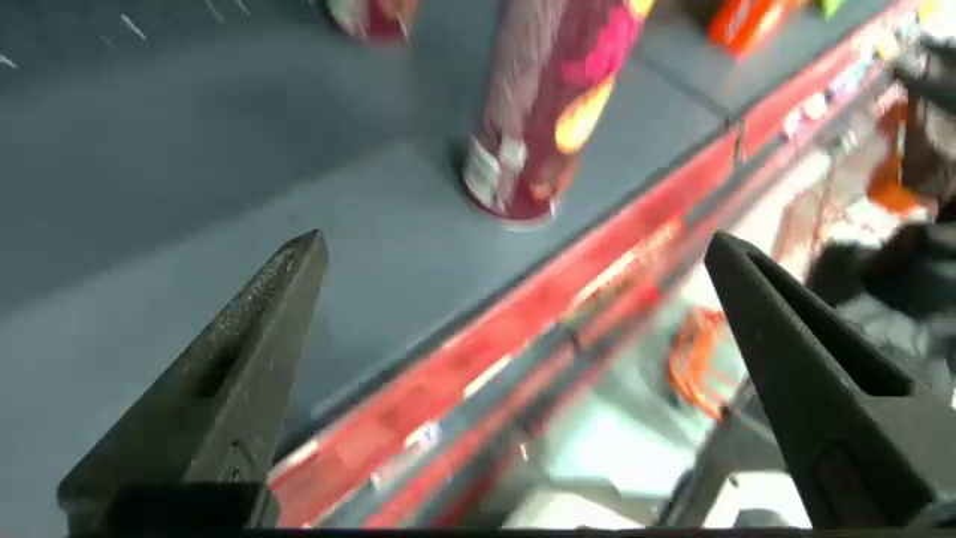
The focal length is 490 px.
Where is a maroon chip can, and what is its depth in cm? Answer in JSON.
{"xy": [374, 21], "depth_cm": 33.8}
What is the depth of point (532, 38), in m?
0.203
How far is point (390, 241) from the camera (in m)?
0.256
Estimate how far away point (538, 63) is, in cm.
20.8
